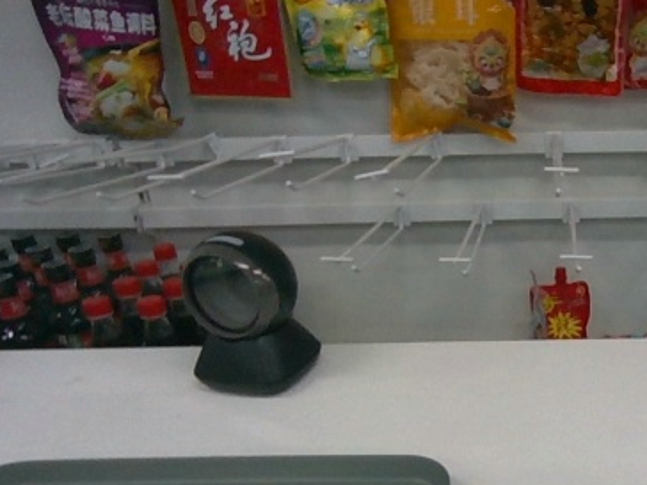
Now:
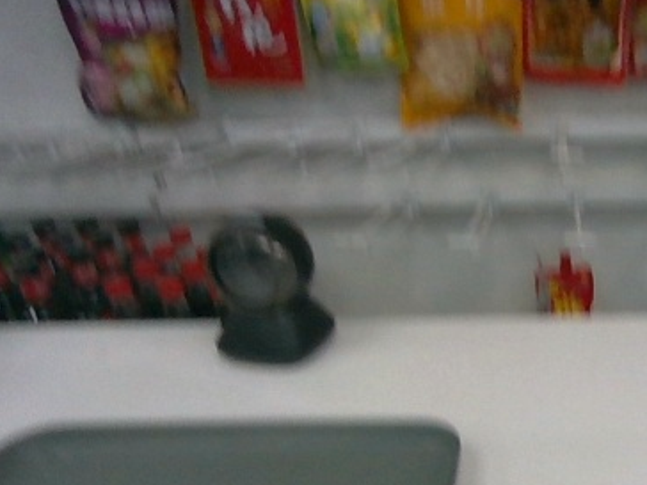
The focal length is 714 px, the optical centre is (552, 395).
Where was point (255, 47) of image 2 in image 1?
[240, 57]
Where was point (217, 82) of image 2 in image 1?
[201, 95]
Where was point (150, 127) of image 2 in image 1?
[132, 140]
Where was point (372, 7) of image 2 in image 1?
[361, 18]
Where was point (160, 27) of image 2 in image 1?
[142, 37]
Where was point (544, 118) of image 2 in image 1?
[539, 131]
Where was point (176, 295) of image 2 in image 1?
[158, 316]
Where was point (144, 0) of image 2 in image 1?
[125, 10]
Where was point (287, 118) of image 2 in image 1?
[273, 131]
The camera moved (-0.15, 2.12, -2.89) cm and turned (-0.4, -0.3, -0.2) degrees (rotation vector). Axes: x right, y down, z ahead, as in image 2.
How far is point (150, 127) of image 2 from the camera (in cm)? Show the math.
Same point in image 1: (132, 140)
Lens distortion: small
Without the rotation = (132, 140) rotated by (0.4, 0.3, 0.2) degrees = (137, 134)
Shift in x = 137 − 150 = -13 px
Pixels from centre = 137 − 552 = -415 px
Depth = (focal length × move right − pixels from centre × move ahead) / shift = (714 × (-0.15) − (-415) × (-2.89)) / (-13) = (-107.1 − 1199.35) / (-13) = -1306.45 / (-13) = 100.5 cm
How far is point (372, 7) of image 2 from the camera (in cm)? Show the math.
Same point in image 1: (361, 18)
Lens distortion: small
Without the rotation = (361, 18) rotated by (0.4, 0.3, 0.2) degrees = (366, 11)
Shift in x = 366 − 372 = -6 px, too small to triangulate
Depth ≈ 92.8 cm
